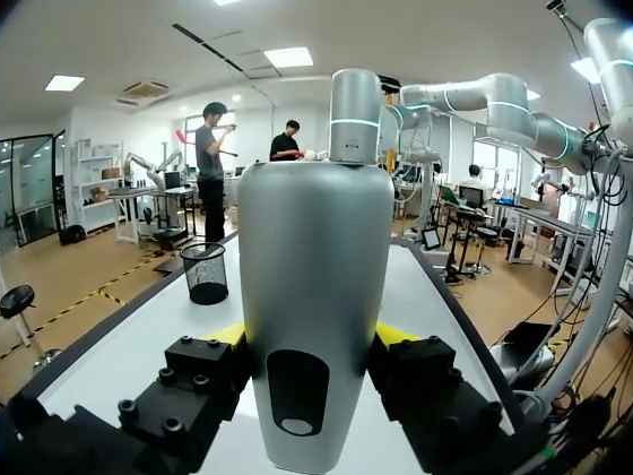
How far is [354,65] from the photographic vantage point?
292.7 cm

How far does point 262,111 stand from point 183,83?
2217mm

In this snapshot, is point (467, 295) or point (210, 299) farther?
point (467, 295)

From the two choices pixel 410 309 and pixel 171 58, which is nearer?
pixel 410 309

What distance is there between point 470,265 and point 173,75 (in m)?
5.087

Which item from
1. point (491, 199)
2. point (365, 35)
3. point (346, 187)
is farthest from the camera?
point (491, 199)

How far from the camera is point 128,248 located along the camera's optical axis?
264.4 cm

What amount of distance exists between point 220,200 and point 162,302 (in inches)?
84.16

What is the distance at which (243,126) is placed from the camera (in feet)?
16.874

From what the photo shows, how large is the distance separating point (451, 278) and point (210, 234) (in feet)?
8.401

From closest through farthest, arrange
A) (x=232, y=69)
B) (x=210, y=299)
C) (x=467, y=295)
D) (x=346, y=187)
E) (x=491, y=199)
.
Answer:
(x=346, y=187), (x=210, y=299), (x=467, y=295), (x=232, y=69), (x=491, y=199)

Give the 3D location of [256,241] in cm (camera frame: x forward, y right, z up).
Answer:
(7.6, -2.0, -0.1)

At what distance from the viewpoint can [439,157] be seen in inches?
76.31

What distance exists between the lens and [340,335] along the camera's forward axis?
0.079 metres

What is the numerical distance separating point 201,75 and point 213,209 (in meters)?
2.606

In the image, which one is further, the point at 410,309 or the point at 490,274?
the point at 490,274

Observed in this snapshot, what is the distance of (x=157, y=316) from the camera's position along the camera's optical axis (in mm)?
341

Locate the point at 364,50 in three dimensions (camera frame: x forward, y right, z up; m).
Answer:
(2.405, 0.648, 2.479)

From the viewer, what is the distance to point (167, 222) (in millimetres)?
2659

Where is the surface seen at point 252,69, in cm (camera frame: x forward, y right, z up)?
(304.8, -101.4, 269.9)

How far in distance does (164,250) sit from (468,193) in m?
4.391

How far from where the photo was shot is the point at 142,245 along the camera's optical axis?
276.5cm

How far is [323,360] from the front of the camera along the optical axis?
0.080 meters
